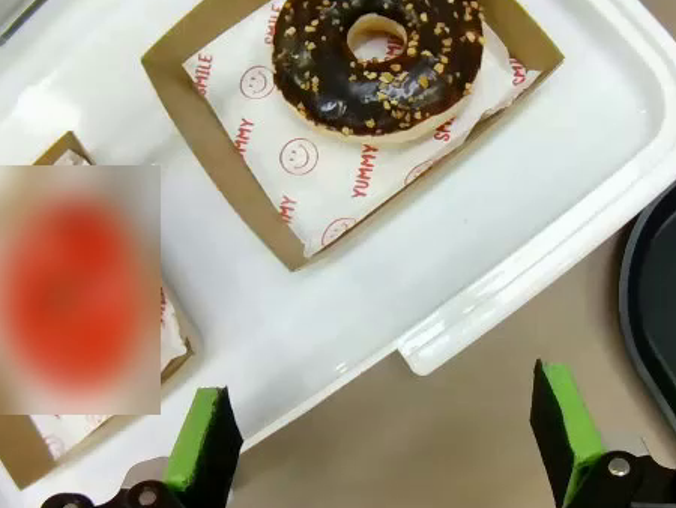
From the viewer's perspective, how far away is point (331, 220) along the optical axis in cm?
24.1

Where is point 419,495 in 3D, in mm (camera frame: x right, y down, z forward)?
(37, 111, 231)

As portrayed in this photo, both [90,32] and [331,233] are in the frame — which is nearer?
[331,233]

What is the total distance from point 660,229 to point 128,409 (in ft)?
0.87

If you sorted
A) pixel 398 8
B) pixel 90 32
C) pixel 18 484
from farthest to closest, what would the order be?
pixel 90 32 > pixel 18 484 > pixel 398 8

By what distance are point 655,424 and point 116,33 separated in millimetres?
350

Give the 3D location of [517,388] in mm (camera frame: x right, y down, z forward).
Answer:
(79, 60, 226)

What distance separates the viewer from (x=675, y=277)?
0.21m

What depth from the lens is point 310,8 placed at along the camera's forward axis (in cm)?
21.5

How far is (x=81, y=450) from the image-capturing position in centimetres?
25.4

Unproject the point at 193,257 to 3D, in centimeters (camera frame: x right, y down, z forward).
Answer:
(-7.0, 0.2, 25.6)

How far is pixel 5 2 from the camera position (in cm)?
27.1

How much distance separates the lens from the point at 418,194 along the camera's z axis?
0.24m

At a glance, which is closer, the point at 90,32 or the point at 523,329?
the point at 523,329

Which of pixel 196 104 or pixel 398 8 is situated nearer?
pixel 398 8

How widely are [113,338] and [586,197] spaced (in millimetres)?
214

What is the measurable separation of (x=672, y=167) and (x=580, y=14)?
0.08 meters

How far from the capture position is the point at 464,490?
8.93 inches

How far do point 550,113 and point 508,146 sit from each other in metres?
0.03

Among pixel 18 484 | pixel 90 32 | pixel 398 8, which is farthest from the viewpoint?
pixel 90 32

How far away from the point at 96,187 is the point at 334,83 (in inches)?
4.81

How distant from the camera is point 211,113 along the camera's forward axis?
252mm

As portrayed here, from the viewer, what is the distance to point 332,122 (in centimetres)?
21.3
